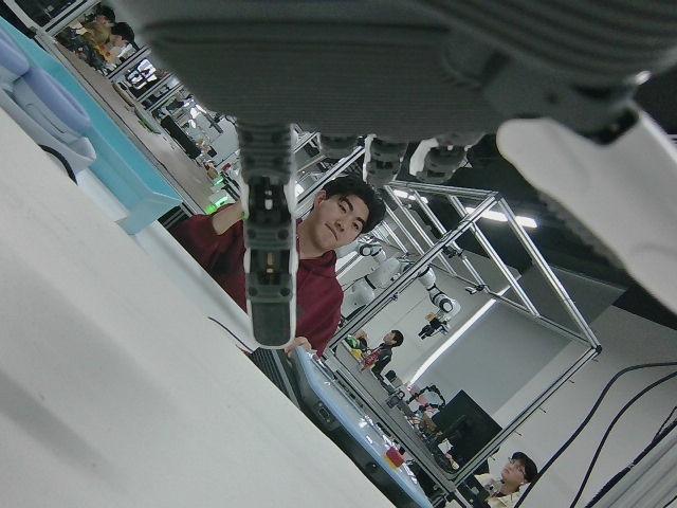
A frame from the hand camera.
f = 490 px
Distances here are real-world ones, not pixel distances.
range pixel (426, 147) to pixel (279, 368):
63.1 centimetres
range pixel (599, 46) to pixel (520, 125):
2.2 centimetres
range pixel (185, 433) to pixel (316, 56):
27.4 centimetres
pixel (279, 368) depth estimate:
78.5 centimetres
